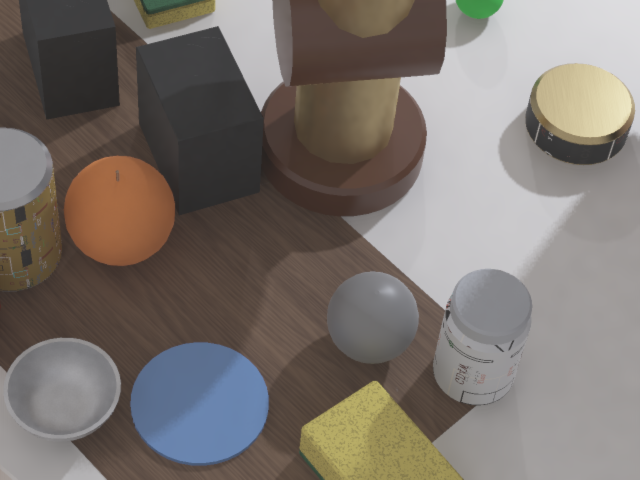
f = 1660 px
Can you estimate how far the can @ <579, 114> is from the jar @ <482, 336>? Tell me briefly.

Around 27.5 cm.

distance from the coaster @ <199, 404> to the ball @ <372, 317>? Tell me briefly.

My estimate is 13.9 cm.

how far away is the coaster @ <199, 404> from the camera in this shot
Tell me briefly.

Roughly 118.6 cm from the viewpoint.

